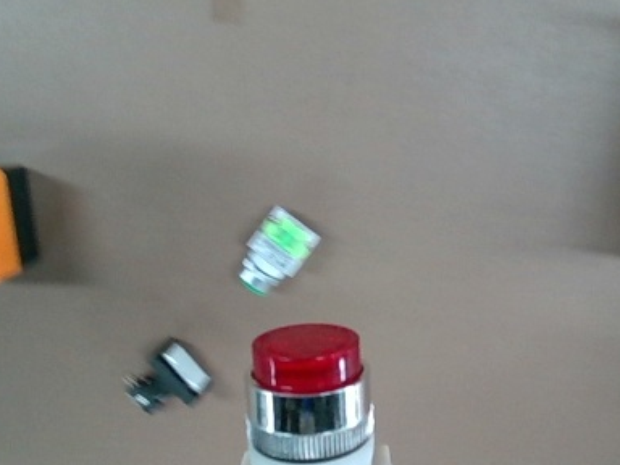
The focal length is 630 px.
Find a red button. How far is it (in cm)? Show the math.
Location: (301, 357)
Edge pixels: (254, 359), (360, 359)
Apparent span = 360 − 254 = 106 px
Physical span ≈ 2.2 cm
Distance = focal length × physical span ÷ apparent span = 630 × 2.2 ÷ 106 = 13.1 cm
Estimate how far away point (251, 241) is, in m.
0.494
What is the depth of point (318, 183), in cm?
48.0
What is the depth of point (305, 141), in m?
0.471
